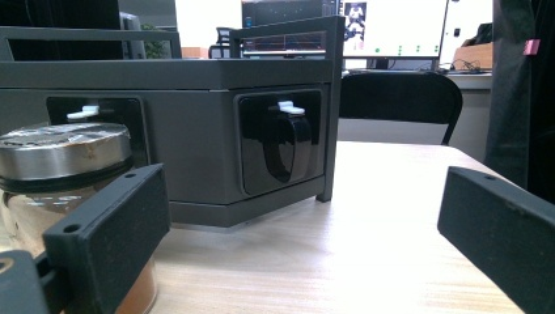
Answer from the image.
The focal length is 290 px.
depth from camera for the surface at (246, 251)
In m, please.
0.202 m

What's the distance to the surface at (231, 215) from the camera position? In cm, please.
19.5 cm

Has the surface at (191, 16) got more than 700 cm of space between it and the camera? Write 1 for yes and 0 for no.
0

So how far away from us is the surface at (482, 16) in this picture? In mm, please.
2387 mm

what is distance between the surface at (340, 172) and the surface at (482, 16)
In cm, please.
287.8 cm

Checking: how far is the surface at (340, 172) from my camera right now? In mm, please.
364 mm

